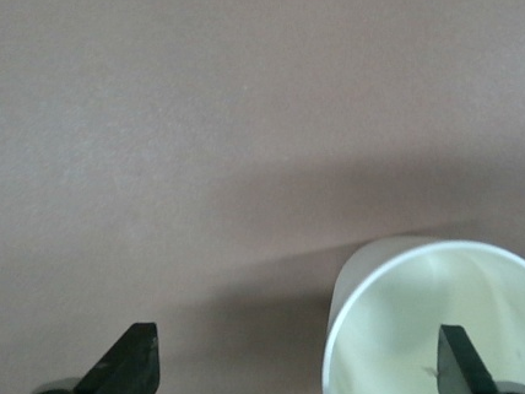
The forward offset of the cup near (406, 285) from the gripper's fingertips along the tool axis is 0.05 metres.
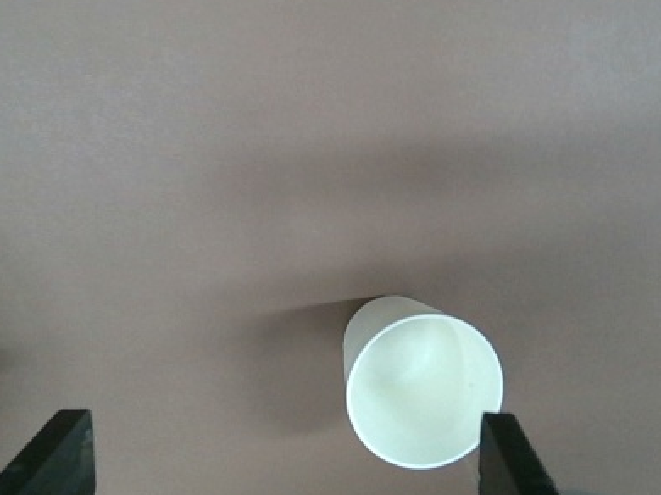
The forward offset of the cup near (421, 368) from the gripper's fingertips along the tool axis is 0.22 metres.
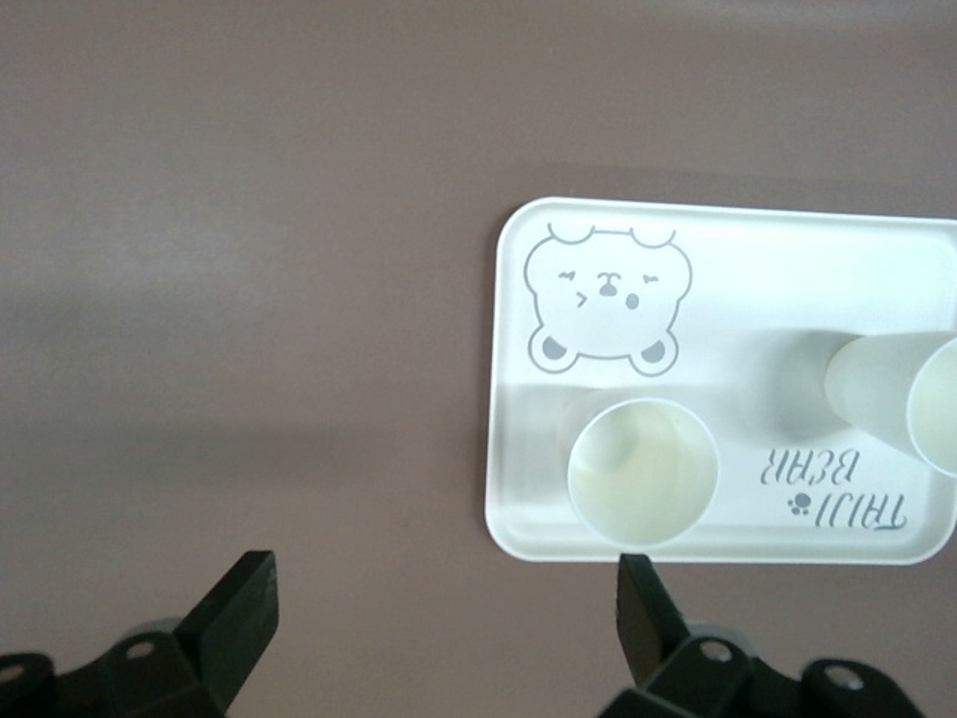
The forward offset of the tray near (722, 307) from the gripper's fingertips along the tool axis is 0.20 metres.
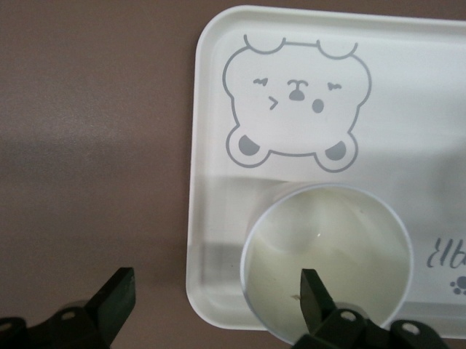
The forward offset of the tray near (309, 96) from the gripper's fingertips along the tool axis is 0.04 metres.
